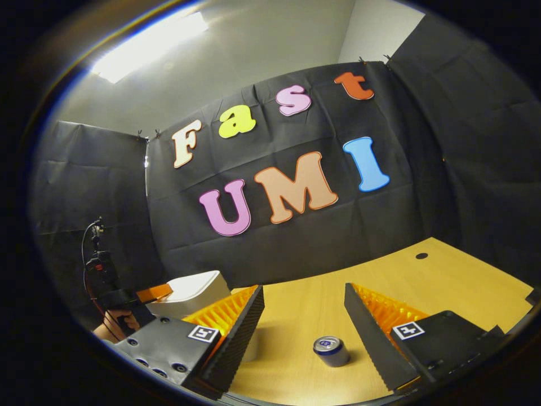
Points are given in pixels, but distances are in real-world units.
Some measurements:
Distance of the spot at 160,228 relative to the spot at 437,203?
177.5 cm
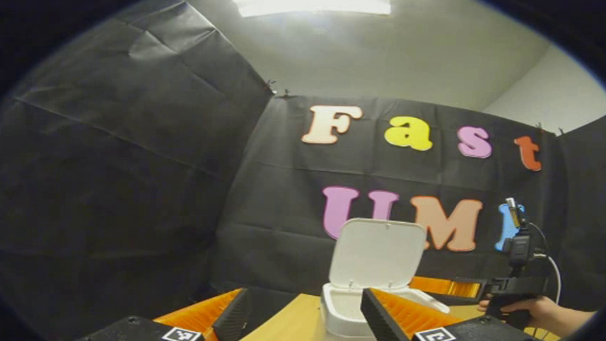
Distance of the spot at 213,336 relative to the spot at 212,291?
100.1 cm
